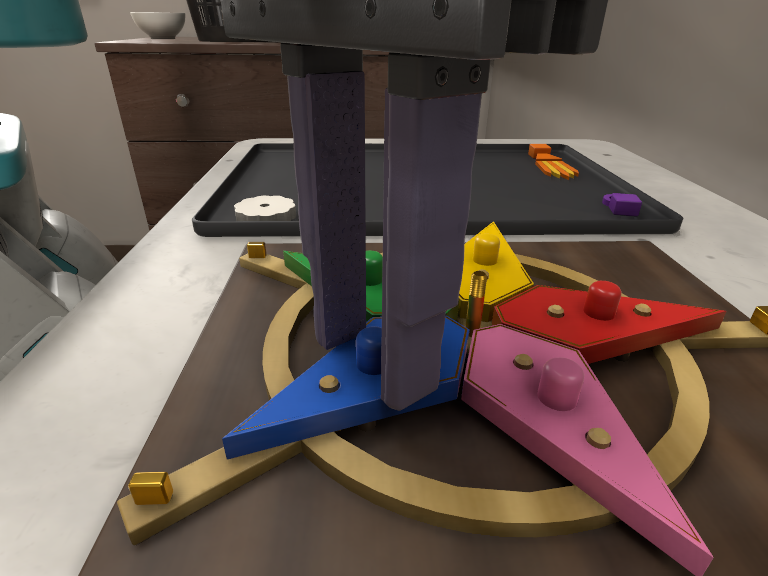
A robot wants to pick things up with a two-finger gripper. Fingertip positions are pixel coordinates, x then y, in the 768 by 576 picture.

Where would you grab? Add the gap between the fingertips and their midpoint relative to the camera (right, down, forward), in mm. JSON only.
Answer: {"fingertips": [[540, 350], [577, 445]], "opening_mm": 56, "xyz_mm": [71, 43, 194]}

